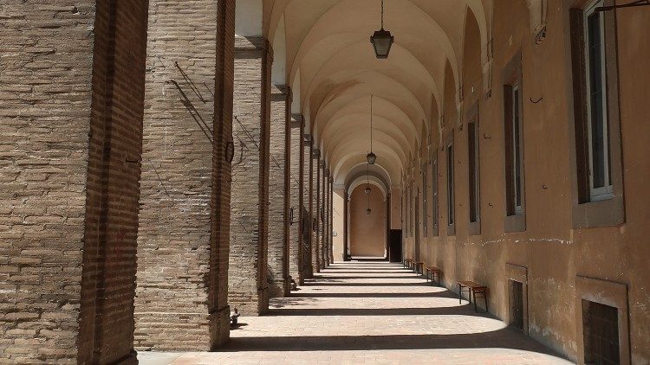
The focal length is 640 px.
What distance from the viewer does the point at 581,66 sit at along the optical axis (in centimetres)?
709

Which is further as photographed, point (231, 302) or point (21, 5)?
point (231, 302)

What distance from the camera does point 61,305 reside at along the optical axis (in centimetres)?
475

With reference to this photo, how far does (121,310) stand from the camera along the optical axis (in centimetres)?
563

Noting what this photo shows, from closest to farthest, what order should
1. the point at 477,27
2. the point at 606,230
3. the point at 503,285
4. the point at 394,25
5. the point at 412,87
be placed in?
the point at 606,230, the point at 503,285, the point at 477,27, the point at 394,25, the point at 412,87

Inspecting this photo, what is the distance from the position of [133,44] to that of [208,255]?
323 cm

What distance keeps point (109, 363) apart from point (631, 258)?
4.54 m

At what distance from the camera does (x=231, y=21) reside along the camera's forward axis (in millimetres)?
9359

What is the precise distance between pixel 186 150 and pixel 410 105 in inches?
688

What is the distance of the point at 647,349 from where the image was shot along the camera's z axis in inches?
208

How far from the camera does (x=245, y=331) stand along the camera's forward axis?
967cm

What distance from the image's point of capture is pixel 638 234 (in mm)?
5477

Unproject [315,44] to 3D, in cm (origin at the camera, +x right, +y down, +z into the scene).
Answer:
(-27, -378, 1761)

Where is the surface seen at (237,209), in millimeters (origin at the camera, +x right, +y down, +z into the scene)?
(-1599, 496, 11703)

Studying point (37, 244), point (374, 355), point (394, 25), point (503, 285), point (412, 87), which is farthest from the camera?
point (412, 87)

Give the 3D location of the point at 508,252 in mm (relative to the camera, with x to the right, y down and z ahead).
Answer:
(2940, 1133, 10328)

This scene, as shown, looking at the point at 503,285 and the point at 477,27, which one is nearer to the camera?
the point at 503,285

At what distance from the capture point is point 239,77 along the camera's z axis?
39.2ft

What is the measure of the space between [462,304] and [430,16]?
272 inches

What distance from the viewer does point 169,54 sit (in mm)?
8695

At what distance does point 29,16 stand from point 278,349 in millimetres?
4876

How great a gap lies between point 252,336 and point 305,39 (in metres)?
9.18

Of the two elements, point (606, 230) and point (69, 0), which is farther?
point (606, 230)
